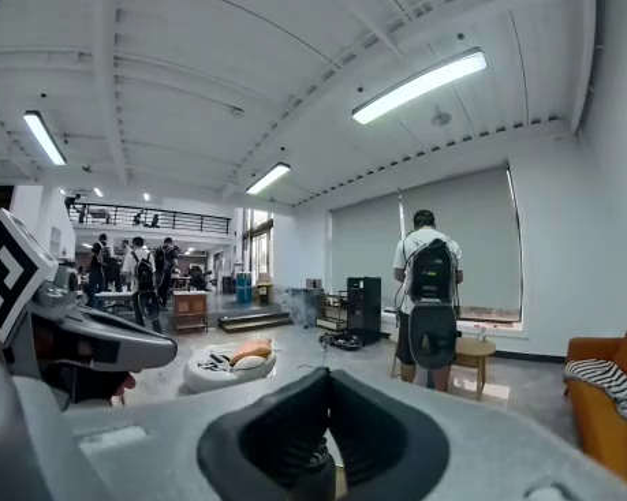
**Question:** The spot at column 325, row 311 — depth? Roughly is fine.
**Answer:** 440 centimetres

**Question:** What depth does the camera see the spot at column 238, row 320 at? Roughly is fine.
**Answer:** 415 centimetres

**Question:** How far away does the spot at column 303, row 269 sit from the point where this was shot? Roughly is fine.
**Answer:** 520 centimetres

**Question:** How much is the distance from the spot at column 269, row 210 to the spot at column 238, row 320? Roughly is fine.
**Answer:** 264 centimetres

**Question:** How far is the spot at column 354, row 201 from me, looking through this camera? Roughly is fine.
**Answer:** 421 centimetres

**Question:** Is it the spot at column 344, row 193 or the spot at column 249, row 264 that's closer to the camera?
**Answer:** The spot at column 344, row 193

